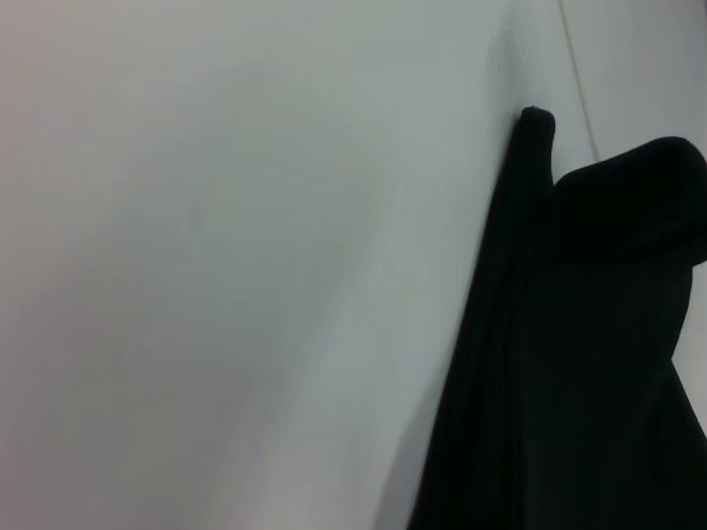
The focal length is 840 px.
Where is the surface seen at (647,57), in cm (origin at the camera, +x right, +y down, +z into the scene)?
(19.5, -13.9, 56.2)

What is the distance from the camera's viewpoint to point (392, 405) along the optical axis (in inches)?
7.88

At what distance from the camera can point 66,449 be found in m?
0.11

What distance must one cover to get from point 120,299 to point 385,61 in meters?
0.11

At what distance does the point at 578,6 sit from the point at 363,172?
247mm

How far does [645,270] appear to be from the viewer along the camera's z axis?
0.30 meters

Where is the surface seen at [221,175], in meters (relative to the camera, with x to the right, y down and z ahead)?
(-0.023, -0.015, 0.143)

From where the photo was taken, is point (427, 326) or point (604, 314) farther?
point (604, 314)

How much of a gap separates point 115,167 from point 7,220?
21mm

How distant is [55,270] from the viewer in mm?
110

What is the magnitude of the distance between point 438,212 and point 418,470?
70mm

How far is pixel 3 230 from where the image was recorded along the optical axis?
0.338 ft

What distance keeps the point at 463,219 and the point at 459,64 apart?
0.05 m

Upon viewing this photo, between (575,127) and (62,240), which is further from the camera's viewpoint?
(575,127)

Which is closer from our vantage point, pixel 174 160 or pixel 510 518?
pixel 174 160

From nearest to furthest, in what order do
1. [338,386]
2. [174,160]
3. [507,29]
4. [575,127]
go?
1. [174,160]
2. [338,386]
3. [507,29]
4. [575,127]

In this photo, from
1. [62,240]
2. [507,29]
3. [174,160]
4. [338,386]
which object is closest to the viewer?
[62,240]

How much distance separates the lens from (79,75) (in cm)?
11.5

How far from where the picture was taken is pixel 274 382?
155mm

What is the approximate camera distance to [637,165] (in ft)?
0.95

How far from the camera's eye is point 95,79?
118mm

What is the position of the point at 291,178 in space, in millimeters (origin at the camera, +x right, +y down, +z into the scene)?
(-12, -17, 164)
